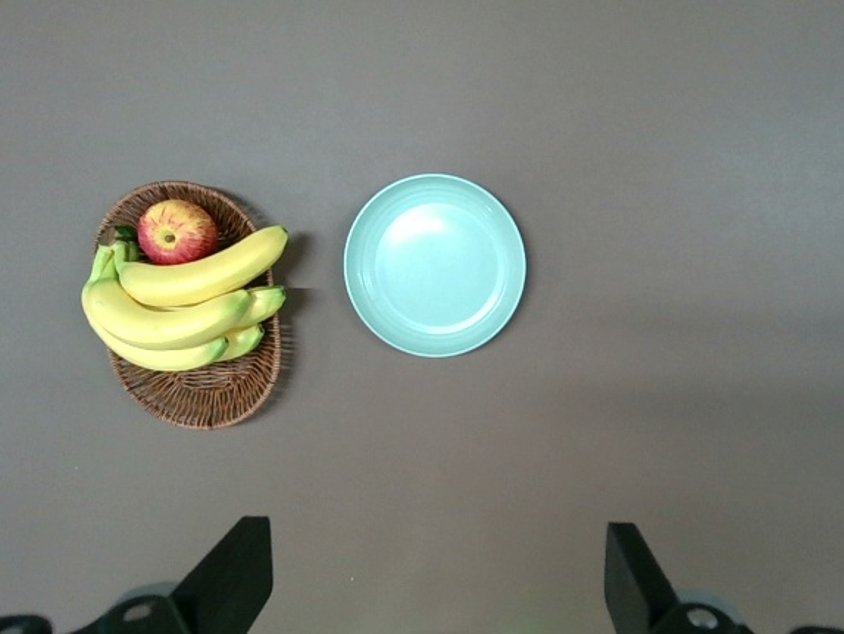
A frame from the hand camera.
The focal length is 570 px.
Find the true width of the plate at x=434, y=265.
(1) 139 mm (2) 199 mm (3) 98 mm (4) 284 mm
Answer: (2)
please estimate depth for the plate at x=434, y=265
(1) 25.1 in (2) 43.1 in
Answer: (1)
